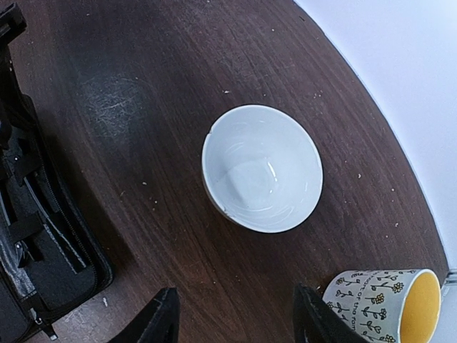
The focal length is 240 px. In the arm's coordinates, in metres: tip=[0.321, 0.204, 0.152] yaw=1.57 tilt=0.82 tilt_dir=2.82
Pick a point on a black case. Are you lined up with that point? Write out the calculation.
Black case: at (54, 264)
Spot straight below the gripper: (189, 275)
Offset right in the picture ≈ -0.128 m
Offset up in the picture ≈ 0.000 m
Picture right, in the arm's axes = (cos(yaw), sin(yaw)) = (cos(1.57), sin(1.57)) = (0.001, 1.000)
Picture up, in the arm's axes = (-sin(yaw), cos(yaw)) = (-1.000, 0.001)
Move = offset right × picture right + offset up × picture up = -0.128 × (0.001, 1.000) + 0.000 × (-1.000, 0.001) = (0.000, -0.128) m
Goal = tip + move = (0.321, 0.204) + (0.000, -0.128) = (0.321, 0.076) m
Distance to move = √(0.000² + (-0.128)²) = 0.128 m
Lined up (within 0.02 m)? 0.128 ≥ 0.02, so no
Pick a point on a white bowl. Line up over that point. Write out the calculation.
White bowl: at (260, 160)
Spot straight below the gripper: (189, 275)
Offset right in the picture ≈ 0.073 m
Offset up in the picture ≈ 0.121 m
Picture right, in the arm's axes = (cos(yaw), sin(yaw)) = (cos(1.57), sin(1.57)) = (0.001, 1.000)
Picture up, in the arm's axes = (-sin(yaw), cos(yaw)) = (-1.000, 0.001)
Move = offset right × picture right + offset up × picture up = 0.073 × (0.001, 1.000) + 0.121 × (-1.000, 0.001) = (-0.121, 0.073) m
Goal = tip + move = (0.321, 0.204) + (-0.121, 0.073) = (0.200, 0.277) m
Distance to move = √((-0.121)² + 0.073²) = 0.141 m
Lined up before moving (within 0.02 m)? 0.141 ≥ 0.02, so no
